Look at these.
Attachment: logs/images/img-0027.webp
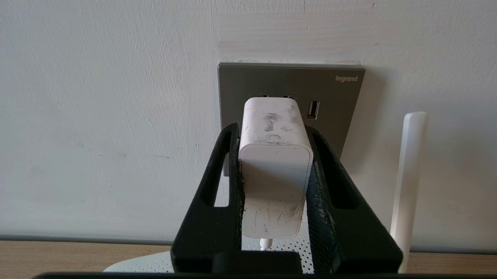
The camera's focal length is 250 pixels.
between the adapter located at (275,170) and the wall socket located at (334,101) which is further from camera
the wall socket
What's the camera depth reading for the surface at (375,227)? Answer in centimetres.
about 7.1 centimeters
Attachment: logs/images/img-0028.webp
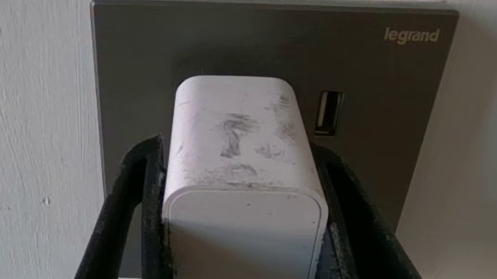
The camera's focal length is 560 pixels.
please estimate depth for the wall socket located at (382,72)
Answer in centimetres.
about 14.7 centimeters
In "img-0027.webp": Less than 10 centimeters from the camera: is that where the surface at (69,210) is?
no
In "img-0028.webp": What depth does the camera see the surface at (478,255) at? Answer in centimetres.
about 18.6 centimeters
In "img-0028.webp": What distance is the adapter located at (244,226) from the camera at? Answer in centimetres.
about 10.2 centimeters
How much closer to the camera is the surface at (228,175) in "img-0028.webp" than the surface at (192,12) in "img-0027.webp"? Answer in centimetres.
4.2 centimeters
